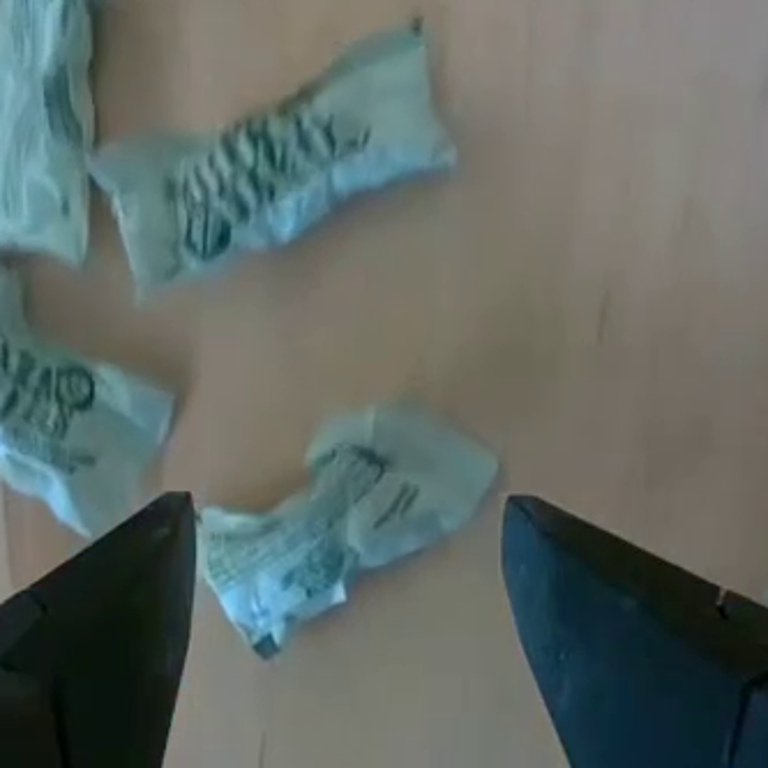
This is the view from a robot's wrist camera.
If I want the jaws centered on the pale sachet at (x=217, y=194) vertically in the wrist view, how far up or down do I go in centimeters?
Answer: 4.6 cm up.
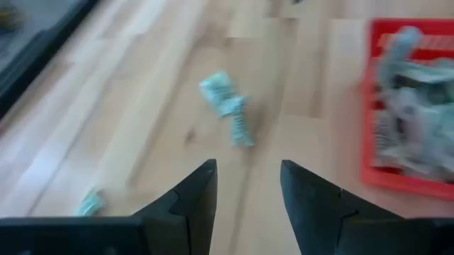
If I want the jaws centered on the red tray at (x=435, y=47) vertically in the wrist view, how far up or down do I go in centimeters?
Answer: 5.6 cm up.
